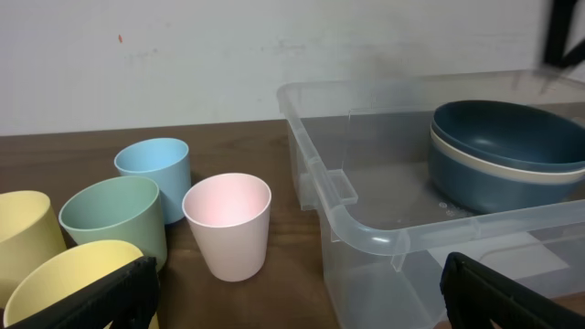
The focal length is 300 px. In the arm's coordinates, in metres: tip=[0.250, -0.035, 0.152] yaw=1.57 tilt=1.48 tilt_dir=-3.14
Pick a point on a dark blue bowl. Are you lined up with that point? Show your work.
Dark blue bowl: at (507, 137)
Going straight down, the gripper lands: below the image
Offset right in the image ≈ 0.281 m
Offset up in the image ≈ 0.288 m
Image right, in the arm's axes = (cos(yaw), sin(yaw)) = (cos(1.57), sin(1.57)) = (0.001, 1.000)
Image up, in the arm's axes = (-sin(yaw), cos(yaw)) = (-1.000, 0.001)
Move = offset right * image right + offset up * image up = 0.281 * (0.001, 1.000) + 0.288 * (-1.000, 0.001) = (-0.288, 0.281) m
New position = tip + move = (0.250, -0.035) + (-0.288, 0.281) = (-0.038, 0.246) m
Length of the move = sqrt((-0.288)^2 + 0.281^2) = 0.402 m
Lined up (within 0.02 m)? 0.402 >= 0.02, so no
